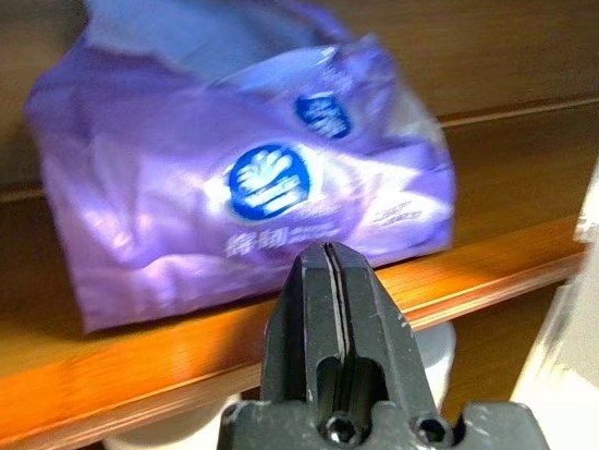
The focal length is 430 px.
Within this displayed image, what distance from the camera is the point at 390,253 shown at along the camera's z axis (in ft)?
0.461

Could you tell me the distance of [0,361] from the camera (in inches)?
4.36

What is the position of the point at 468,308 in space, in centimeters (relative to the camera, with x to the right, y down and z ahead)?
(5.3, 2.6, 13.4)

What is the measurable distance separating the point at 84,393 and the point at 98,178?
5.2 cm

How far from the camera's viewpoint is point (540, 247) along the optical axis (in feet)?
0.508

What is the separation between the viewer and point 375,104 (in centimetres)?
15.0

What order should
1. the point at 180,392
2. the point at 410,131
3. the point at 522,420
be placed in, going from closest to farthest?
1. the point at 522,420
2. the point at 180,392
3. the point at 410,131

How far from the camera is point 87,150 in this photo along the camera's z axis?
10.6 centimetres

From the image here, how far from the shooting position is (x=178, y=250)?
0.110 meters

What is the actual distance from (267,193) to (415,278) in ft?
0.185

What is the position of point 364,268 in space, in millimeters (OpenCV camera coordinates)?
(14, 9, 91)

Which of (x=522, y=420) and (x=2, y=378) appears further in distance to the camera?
(x=2, y=378)

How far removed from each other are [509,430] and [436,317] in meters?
0.071

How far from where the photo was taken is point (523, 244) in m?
0.156

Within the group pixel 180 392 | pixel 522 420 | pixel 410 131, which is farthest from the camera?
pixel 410 131

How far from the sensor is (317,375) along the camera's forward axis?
0.230 ft

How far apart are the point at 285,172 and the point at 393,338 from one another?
5.6cm

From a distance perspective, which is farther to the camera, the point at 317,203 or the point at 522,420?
the point at 317,203

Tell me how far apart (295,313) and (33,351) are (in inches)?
3.06

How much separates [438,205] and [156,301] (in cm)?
9.2

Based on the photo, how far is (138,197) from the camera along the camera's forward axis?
0.104 meters

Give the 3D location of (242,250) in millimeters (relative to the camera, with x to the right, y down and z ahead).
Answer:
(-15, 7, 116)
